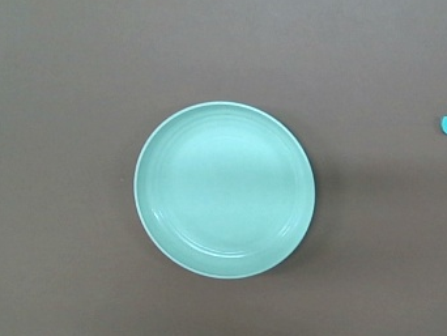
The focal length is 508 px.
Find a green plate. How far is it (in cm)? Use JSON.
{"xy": [225, 190], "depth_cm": 57.0}
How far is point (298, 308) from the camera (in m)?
0.60
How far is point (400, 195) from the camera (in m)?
0.57
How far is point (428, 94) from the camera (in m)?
0.54
